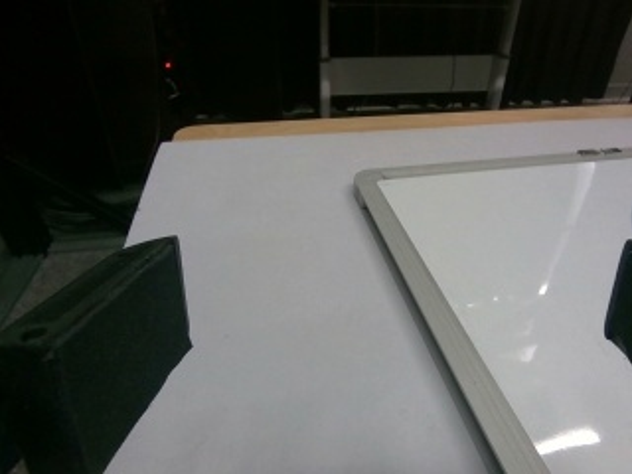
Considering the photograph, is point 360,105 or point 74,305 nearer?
point 74,305

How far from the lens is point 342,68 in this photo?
1826 mm

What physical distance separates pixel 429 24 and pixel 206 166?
1.661 m

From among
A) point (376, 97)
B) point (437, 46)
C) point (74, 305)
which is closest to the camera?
point (74, 305)

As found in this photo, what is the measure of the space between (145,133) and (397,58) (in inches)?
44.59

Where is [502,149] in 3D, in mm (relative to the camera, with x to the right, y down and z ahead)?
(183, -86, 405)

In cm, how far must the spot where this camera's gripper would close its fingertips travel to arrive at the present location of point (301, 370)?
11.6

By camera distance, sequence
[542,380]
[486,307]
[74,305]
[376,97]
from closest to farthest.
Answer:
[74,305] < [542,380] < [486,307] < [376,97]

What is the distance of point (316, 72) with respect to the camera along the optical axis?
1.816m

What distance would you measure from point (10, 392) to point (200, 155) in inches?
14.90

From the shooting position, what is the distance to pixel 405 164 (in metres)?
0.386

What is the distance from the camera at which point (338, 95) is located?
6.238 ft

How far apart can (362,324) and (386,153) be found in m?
0.225

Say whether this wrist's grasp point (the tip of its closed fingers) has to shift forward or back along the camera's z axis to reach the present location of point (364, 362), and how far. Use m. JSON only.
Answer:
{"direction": "forward", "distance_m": 0.098}

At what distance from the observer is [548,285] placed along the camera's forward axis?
23.8 cm

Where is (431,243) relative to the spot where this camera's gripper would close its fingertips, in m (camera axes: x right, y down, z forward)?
(0.055, -0.003, 0.163)

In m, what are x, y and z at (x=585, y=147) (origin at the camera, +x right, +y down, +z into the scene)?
(0.270, -0.090, 0.405)

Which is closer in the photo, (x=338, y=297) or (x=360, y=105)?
(x=338, y=297)

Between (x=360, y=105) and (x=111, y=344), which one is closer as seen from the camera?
(x=111, y=344)

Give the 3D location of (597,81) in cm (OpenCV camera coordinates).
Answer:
(138.8, -76.7, 198.4)

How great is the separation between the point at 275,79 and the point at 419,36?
63.8 centimetres

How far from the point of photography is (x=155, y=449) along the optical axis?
7.15 inches

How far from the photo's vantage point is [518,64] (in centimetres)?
188.6

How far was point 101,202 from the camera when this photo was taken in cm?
153.1

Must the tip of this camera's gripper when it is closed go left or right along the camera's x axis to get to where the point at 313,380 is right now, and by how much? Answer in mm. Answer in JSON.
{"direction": "left", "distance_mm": 21}

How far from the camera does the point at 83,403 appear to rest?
0.202 feet

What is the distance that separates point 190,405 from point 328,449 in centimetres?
6.6
